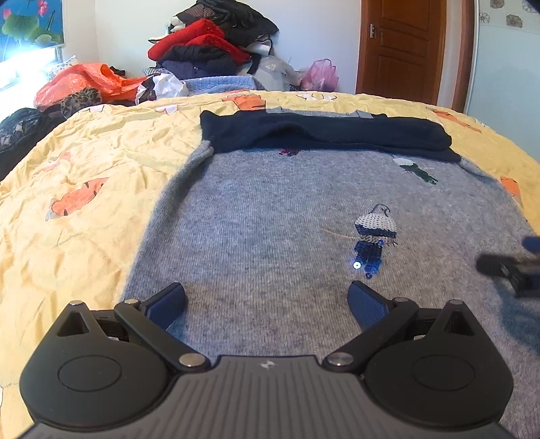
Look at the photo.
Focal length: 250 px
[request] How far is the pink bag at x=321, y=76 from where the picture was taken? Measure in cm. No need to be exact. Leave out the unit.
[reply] 169
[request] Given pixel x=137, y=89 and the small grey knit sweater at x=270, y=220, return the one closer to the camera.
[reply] small grey knit sweater at x=270, y=220
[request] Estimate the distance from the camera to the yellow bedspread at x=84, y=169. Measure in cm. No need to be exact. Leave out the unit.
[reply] 27
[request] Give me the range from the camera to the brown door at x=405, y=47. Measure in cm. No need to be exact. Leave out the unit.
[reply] 163
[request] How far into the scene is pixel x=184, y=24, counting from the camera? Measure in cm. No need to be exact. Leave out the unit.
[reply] 134
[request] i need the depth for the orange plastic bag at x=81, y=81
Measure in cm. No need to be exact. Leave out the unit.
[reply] 59
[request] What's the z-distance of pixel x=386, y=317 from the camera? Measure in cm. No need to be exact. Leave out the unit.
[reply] 8
